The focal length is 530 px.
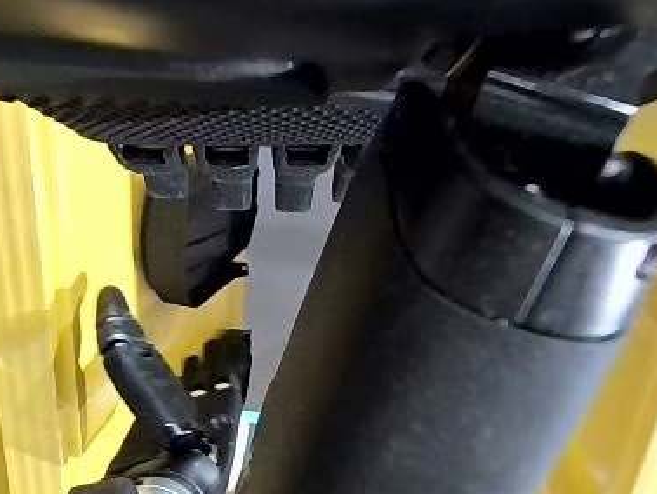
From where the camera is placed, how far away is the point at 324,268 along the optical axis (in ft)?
0.274

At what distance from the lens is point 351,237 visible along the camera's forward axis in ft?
0.253

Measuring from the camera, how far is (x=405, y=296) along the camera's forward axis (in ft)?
0.241

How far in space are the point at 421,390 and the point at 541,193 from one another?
3.2 centimetres

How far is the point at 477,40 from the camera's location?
61 millimetres

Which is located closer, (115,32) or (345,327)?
(115,32)

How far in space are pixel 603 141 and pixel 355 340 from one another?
0.041 metres

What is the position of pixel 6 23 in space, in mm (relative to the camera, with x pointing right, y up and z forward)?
(-38, 26, 59)

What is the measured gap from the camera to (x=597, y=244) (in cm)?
6.5

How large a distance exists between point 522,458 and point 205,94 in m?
0.069

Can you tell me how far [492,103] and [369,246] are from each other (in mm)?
24

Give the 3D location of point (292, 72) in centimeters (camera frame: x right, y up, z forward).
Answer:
(-0.4, 2.1, 6.2)

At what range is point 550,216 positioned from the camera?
6.4 centimetres

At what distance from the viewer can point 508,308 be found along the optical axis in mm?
71

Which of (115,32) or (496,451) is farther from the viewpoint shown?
(496,451)

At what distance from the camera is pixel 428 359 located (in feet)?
0.249

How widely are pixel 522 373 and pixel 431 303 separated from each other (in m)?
0.016

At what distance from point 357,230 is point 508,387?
0.030 metres

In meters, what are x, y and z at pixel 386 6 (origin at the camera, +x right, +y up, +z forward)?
(0.006, 0.024, 0.054)

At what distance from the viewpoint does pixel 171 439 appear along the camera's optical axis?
321 millimetres

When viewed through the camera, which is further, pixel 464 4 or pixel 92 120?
pixel 92 120
